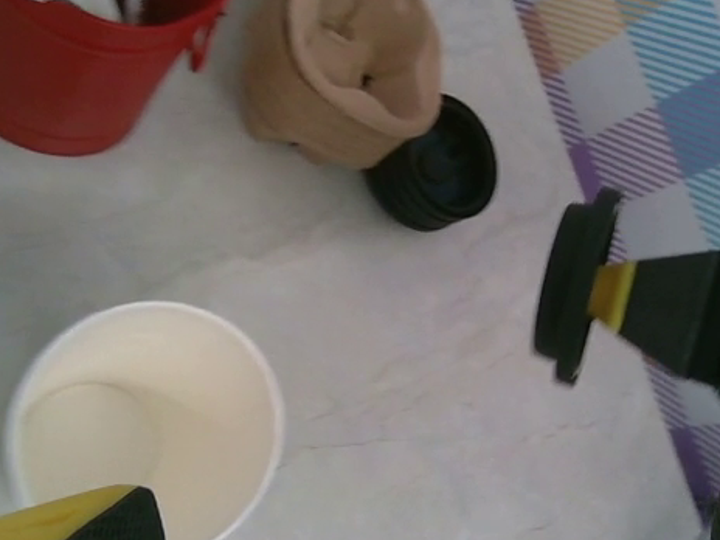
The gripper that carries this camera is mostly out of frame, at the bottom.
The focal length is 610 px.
**Question:** What is the distance between the camera and the red bucket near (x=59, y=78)?
**Answer:** 25.3cm or so.

**Question:** What two moves in the plane normal to the approach direction would put the TCP in line with the red bucket?
**Answer:** Roughly 15.6cm left and 4.0cm up.

